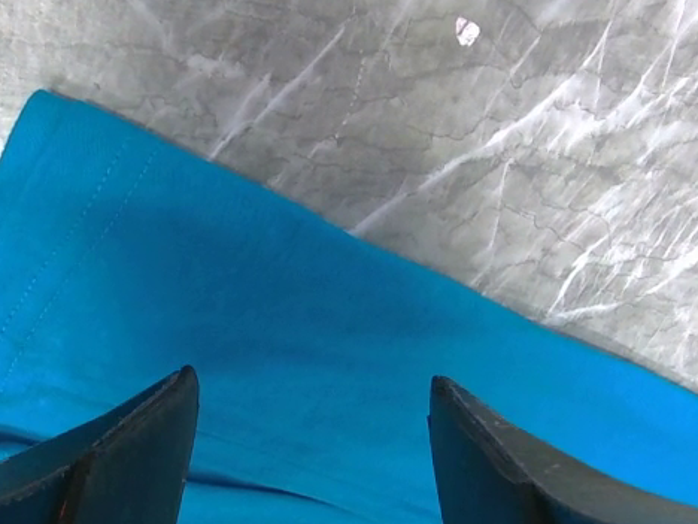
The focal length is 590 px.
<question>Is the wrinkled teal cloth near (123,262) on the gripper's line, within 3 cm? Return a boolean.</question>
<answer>False</answer>
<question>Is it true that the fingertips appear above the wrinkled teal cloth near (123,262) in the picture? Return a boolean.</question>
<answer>False</answer>
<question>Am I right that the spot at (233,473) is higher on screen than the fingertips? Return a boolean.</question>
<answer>False</answer>
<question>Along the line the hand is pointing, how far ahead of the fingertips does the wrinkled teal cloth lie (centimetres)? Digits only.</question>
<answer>3.0</answer>
